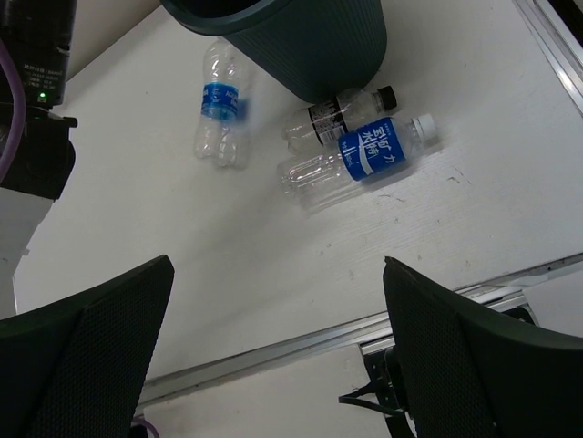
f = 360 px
Is it the point at (501, 391) or the point at (228, 43) that's closer to the camera? Answer: the point at (501, 391)
Locate a blue-label bottle and estimate the distance from the camera (millimeters). Answer: (363, 157), 436mm
